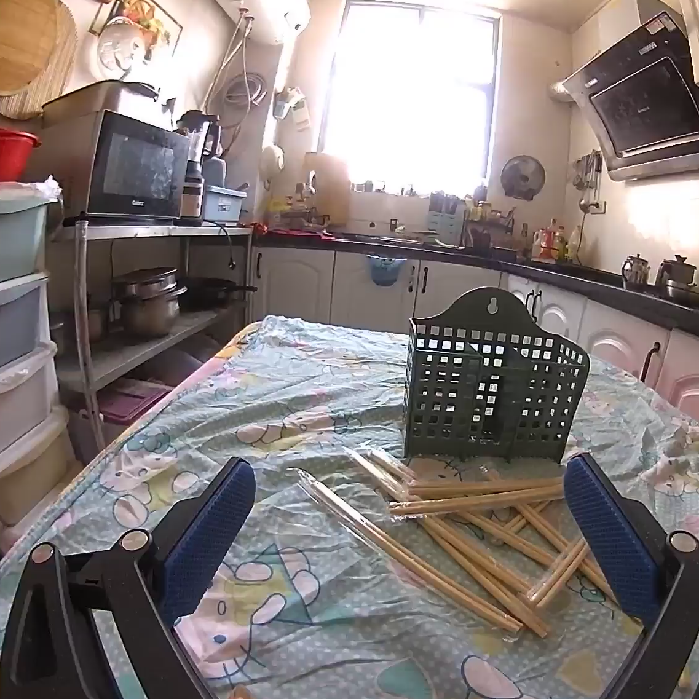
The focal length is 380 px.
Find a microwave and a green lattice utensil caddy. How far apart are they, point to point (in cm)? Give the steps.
Microwave: pixel (115, 166), depth: about 62.2 cm
Green lattice utensil caddy: pixel (495, 386), depth: about 35.7 cm
Gap in the image plane: about 91.9 cm
Depth gap = 62.2 - 35.7 = 26.5 cm
Straight-line distance = sqrt(gap in the image plane^2 + depth gap^2) = sqrt(91.9^2 + 26.5^2) = 95.6 cm
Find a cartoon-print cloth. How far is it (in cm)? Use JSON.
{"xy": [358, 661], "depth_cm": 15.0}
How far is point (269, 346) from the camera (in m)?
0.627
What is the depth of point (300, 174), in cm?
208.2
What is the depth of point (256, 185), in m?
1.859
